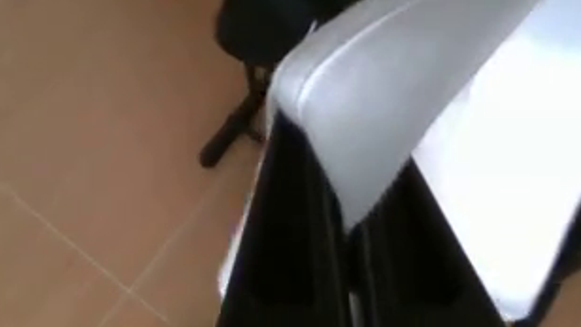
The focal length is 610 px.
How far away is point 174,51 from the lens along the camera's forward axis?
62.78 inches

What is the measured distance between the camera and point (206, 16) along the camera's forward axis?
64.37 inches

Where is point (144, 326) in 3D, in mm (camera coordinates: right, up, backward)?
(-310, -346, -1316)

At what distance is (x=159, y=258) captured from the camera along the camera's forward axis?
4.510 ft

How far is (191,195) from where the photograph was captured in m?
1.432

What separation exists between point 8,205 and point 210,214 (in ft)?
1.571

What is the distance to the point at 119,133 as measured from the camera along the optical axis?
1503 millimetres

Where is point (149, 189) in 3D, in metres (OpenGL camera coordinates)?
(-0.328, -0.063, -1.440)

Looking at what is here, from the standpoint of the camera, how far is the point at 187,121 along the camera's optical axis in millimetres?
1510

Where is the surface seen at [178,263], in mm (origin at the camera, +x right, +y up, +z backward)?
(-247, -222, -1367)

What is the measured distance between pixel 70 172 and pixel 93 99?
0.203 m

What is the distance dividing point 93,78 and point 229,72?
35.1 cm

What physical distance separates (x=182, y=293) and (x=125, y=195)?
27.4 cm

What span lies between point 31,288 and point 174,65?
2.084ft

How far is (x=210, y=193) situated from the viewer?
143.3 centimetres

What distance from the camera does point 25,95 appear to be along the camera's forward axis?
61.27 inches

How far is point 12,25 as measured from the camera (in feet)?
5.416
